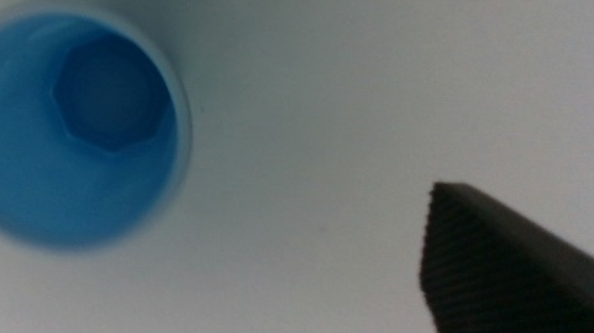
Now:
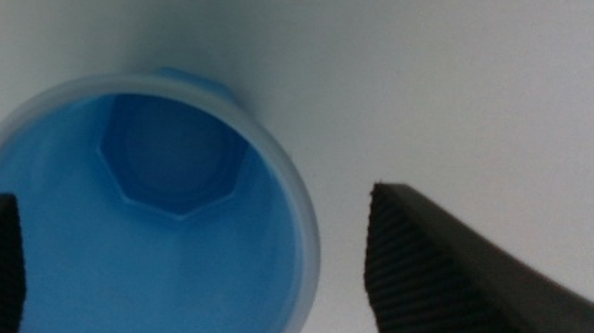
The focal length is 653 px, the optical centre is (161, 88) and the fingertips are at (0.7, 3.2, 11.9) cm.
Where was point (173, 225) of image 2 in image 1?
[102, 158]
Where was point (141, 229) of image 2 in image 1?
[78, 158]
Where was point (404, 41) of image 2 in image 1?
[293, 26]
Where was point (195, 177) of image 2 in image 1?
[126, 121]
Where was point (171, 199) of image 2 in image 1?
[105, 138]
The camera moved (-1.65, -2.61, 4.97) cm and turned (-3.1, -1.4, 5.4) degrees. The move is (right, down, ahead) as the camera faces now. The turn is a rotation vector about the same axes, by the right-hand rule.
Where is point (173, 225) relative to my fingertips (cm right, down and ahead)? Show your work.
In image 1: (102, 158)
Lens distortion: small
Without the rotation = (102, 158) rotated by (3.1, 1.4, -5.4) degrees = (123, 127)
Shift in y = 127 - 225 = -98 px
Pixels from centre = 127 - 88 = 39 px
Depth = (focal length * move down - pixels from centre * move ahead) / shift = (653 * (-2.61) - 39 * 4.97) / (-98) = (-1704.33 - 193.83) / (-98) = -1898.16 / (-98) = 19.4 cm
Right of the camera = (x - centre x) * depth / focal length = (173 - 161) * 19.4 / 653 = 0.4 cm
Down from the camera = (y - centre y) * depth / focal length = (225 - 88) * 19.4 / 653 = 4.1 cm
From the fingertips = (right, down, depth) - fingertips = (0.4, 4.1, 19.4) - (0.7, 3.2, 11.9) = (-0.3, 0.9, 7.5) cm
Between the fingers? no
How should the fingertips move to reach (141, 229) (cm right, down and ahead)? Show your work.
In image 1: (78, 158)
Lens distortion: small
Without the rotation = (78, 158) rotated by (3.1, 1.4, -5.4) degrees = (100, 129)
Shift in y = 129 - 229 = -100 px
Pixels from centre = 129 - 88 = 41 px
Depth = (focal length * move down - pixels from centre * move ahead) / shift = (653 * (-2.61) - 41 * 4.97) / (-100) = (-1704.33 - 203.77) / (-100) = -1908.1 / (-100) = 19.1 cm
Right of the camera = (x - centre x) * depth / focal length = (141 - 161) * 19.1 / 653 = -0.6 cm
Down from the camera = (y - centre y) * depth / focal length = (229 - 88) * 19.1 / 653 = 4.1 cm
From the fingertips = (right, down, depth) - fingertips = (-0.6, 4.1, 19.1) - (0.7, 3.2, 11.9) = (-1.3, 0.9, 7.2) cm
Between the fingers? no
